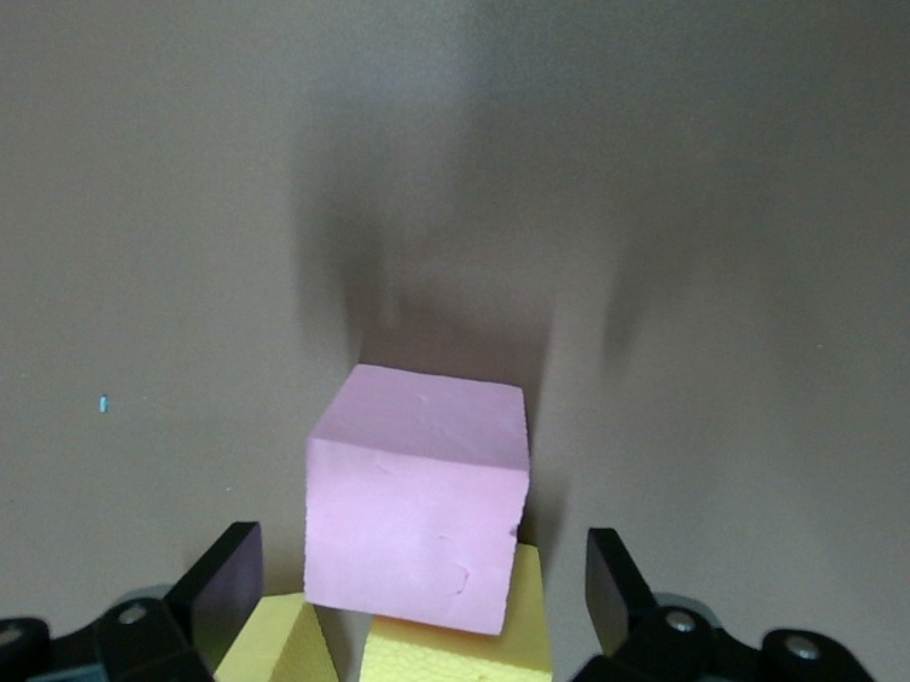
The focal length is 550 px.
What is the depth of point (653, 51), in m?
0.171
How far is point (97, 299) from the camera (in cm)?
21.0
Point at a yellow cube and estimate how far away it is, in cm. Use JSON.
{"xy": [403, 652], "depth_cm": 17.2}
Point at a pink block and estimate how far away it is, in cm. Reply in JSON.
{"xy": [415, 455], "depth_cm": 15.3}
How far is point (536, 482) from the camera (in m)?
0.220
